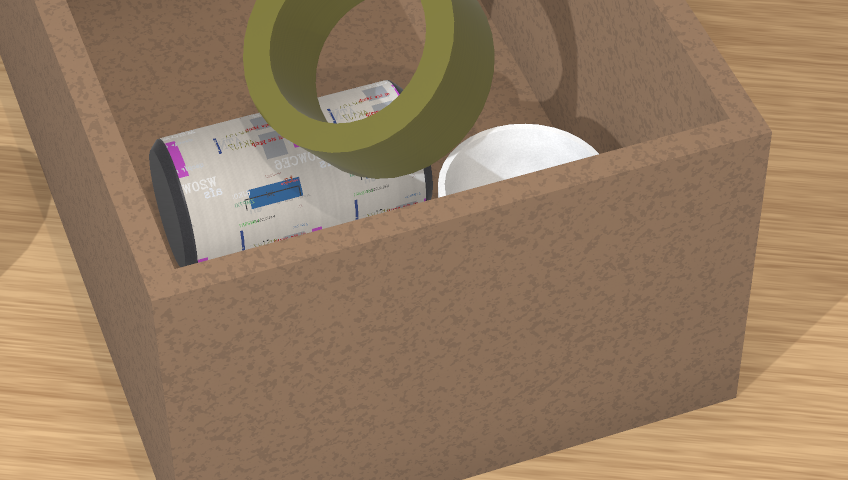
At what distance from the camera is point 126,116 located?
124.2 cm

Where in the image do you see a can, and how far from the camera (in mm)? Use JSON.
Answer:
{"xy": [267, 182], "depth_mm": 1130}

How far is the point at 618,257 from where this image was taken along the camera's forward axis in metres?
1.017

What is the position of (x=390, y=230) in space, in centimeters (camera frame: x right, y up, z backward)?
(-1.3, 0.4, -95.9)

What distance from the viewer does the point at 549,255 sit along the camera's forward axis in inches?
39.36

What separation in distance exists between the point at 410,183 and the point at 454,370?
0.146 meters

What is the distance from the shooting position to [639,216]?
1003mm

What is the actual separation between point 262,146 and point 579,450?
0.202m

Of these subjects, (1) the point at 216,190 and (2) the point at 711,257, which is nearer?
(2) the point at 711,257

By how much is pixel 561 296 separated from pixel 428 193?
0.510 feet

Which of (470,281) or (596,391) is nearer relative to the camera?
(470,281)

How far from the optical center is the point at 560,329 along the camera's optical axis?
3.402 ft

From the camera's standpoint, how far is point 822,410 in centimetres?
111.4

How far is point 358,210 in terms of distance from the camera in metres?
1.150

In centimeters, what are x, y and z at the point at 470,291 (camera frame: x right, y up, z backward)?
(1.9, -2.1, -99.8)

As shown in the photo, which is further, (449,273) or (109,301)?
(109,301)

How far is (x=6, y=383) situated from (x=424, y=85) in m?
0.241

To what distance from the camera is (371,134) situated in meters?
1.071
